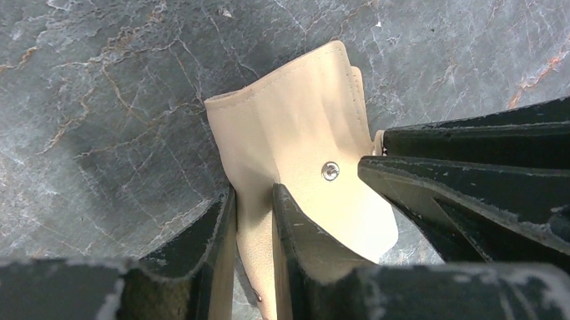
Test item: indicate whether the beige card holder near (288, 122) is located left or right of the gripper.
My answer: right.
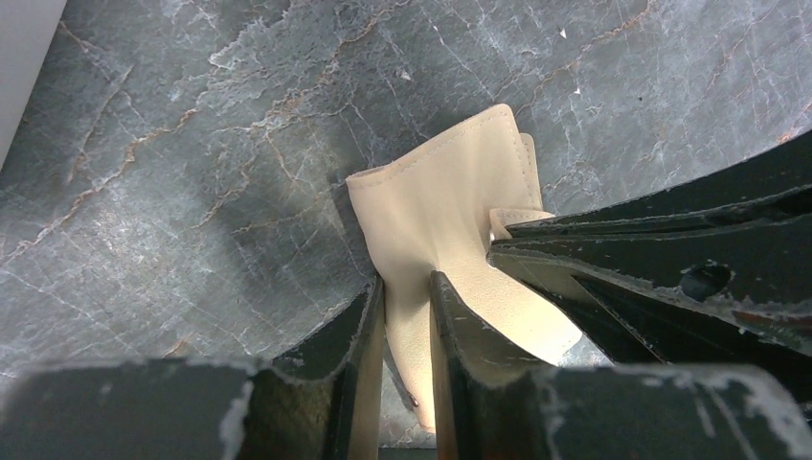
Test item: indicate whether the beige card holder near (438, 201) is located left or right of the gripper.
My answer: right.
